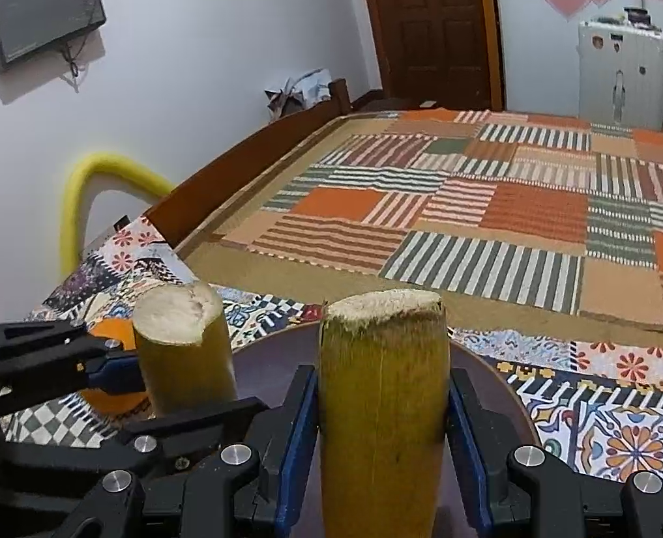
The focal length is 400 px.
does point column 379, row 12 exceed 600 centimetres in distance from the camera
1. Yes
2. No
2

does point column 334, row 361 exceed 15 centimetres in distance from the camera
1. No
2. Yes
1

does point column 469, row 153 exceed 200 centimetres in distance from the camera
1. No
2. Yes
1

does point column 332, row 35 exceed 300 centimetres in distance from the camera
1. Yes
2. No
2

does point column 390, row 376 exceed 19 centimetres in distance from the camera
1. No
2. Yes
1

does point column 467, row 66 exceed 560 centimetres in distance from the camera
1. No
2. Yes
1

